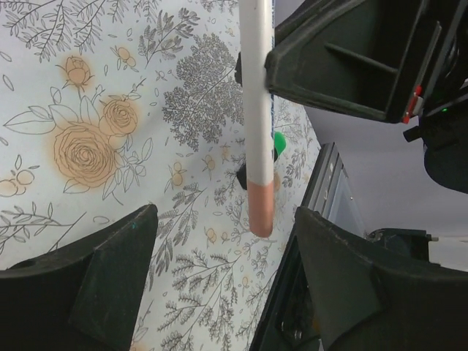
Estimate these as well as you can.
### What's the along-axis gap between the gripper tips and the green cap?
[A] 10.9 inches
[B] 5.3 inches
[C] 7.6 inches
[D] 3.7 inches
[C] 7.6 inches

### State the lateral offset of the green cap with respect to the gripper tips.
[A] 2.7 inches to the left
[B] 2.7 inches to the right
[B] 2.7 inches to the right

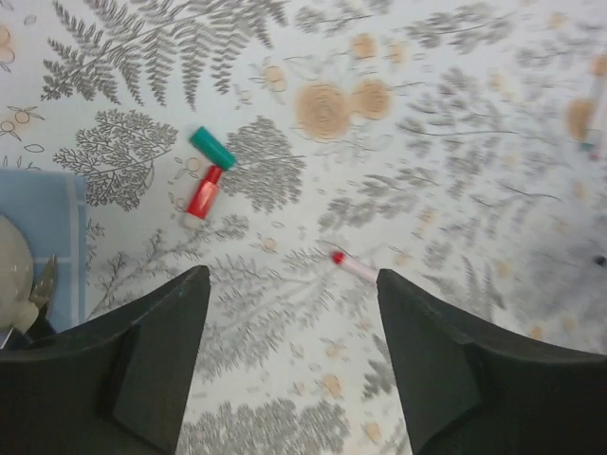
### What's the along-axis gap between the gripper tips and the red cap at (213, 174)?
[A] 3.7 inches
[B] 34.4 inches
[C] 16.4 inches
[D] 7.8 inches
[A] 3.7 inches

### State the lateral offset of the red cap at (213, 174) with respect to the gripper tips.
[A] 2.0 inches to the right
[B] 2.0 inches to the left
[B] 2.0 inches to the left

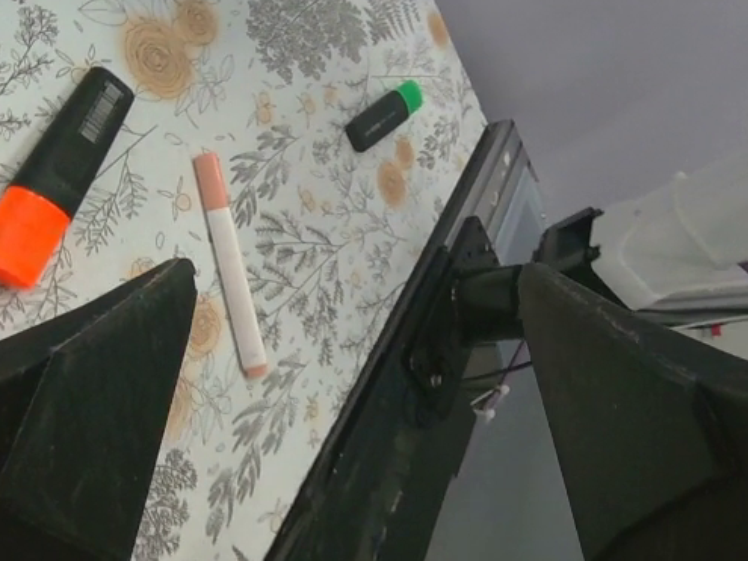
### What's the along-axis gap between the gripper tips and the orange cap at (15, 244)?
[A] 1.8 inches
[B] 13.2 inches
[C] 6.8 inches
[D] 3.5 inches
[A] 1.8 inches

### State the lateral offset of the orange cap at (15, 244) with respect to the gripper tips.
[A] 5.0 inches to the right
[B] 5.0 inches to the left
[B] 5.0 inches to the left

